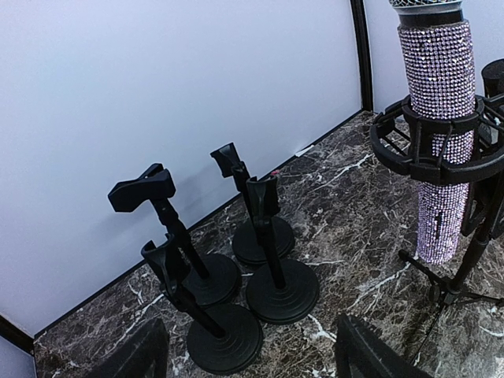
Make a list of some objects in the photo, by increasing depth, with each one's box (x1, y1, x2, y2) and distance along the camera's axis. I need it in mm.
1. sparkly rhinestone microphone: [390, 0, 475, 264]; 96 mm
2. black tripod stand: [398, 172, 504, 361]; 271 mm
3. black microphone stand: [141, 234, 263, 375]; 333 mm
4. black microphone stand: [246, 176, 320, 324]; 373 mm
5. black microphone stand: [108, 163, 242, 308]; 422 mm
6. black microphone stand: [210, 143, 295, 268]; 460 mm

